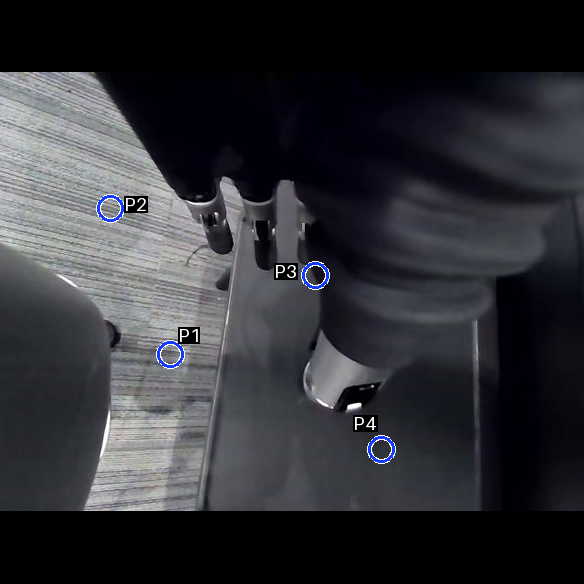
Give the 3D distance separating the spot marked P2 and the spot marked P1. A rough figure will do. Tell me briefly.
Around 0.30 m.

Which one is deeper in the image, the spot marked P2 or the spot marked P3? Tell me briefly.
That would be the spot marked P2.

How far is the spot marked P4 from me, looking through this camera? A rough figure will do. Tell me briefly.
0.15 m or so.

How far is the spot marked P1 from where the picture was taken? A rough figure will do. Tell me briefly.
The depth is 0.55 m.

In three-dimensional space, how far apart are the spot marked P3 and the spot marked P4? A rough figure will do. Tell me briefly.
Roughly 0.12 m in a straight line.

